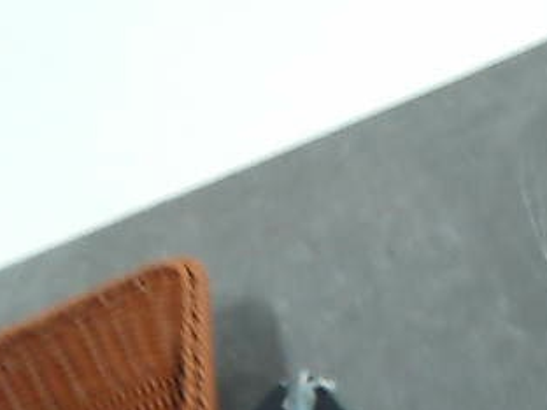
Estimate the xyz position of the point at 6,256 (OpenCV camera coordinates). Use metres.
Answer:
(-0.267, 0.052, 0.805)

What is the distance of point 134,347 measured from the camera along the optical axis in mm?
480

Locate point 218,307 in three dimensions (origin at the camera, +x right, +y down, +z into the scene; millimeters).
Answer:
(-39, 72, 552)

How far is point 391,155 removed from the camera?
678 mm

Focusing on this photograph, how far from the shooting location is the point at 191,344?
1.269 feet

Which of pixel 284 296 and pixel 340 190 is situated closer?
pixel 284 296

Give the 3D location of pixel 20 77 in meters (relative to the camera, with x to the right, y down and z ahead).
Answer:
(-0.225, -0.113, 0.724)

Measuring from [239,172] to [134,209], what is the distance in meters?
0.111

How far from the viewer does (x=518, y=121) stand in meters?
0.633

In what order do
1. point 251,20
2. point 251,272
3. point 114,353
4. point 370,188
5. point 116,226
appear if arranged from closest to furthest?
point 114,353
point 251,272
point 370,188
point 251,20
point 116,226

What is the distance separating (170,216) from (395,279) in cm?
32.0

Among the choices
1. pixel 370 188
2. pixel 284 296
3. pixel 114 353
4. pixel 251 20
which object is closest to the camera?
pixel 114 353

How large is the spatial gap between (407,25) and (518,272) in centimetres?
35.3

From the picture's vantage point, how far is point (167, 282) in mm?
476

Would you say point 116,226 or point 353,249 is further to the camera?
point 116,226

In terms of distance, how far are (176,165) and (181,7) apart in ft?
0.495

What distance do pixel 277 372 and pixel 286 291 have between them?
89 mm

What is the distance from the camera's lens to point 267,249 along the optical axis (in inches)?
23.93

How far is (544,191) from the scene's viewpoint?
1.696 ft

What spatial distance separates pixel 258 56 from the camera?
736mm

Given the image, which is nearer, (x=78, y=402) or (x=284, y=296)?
(x=78, y=402)

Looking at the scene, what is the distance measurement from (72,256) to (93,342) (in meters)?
0.299

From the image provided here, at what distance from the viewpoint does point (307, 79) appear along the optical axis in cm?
75.0
